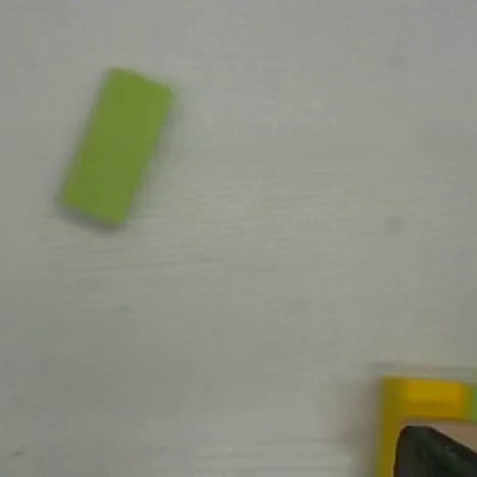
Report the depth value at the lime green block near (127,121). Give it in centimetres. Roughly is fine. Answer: 29 centimetres
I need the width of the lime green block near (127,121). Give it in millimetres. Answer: 25 millimetres
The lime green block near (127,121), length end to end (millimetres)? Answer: 55 millimetres
